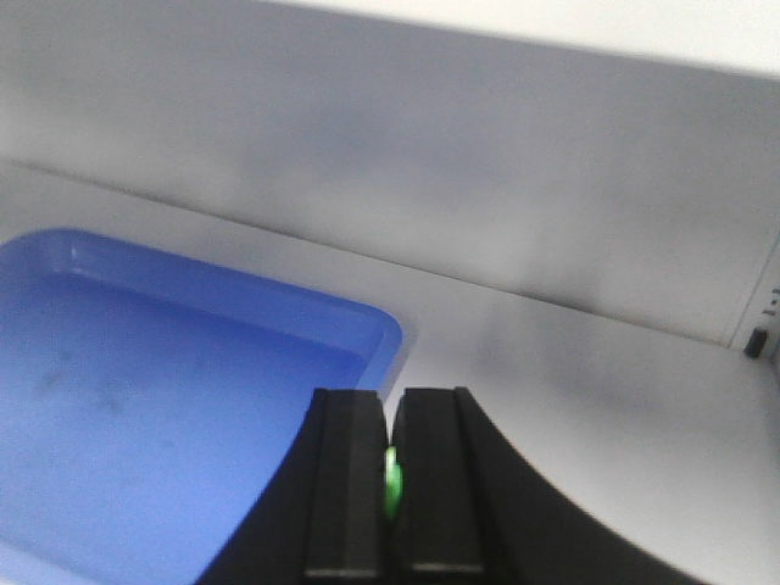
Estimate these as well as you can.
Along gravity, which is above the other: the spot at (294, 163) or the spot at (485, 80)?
The spot at (485, 80).
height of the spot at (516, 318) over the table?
Around 0.0 centimeters.
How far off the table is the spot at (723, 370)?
Around 0.0 centimeters.
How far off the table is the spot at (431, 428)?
Around 21.0 centimeters.
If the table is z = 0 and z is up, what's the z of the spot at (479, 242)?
Around 3.7 centimeters.
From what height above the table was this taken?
Around 28.7 centimeters.
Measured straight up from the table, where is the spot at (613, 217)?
Around 8.7 centimeters.
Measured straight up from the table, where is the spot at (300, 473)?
Around 21.3 centimeters.
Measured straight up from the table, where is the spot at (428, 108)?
Around 14.7 centimeters.
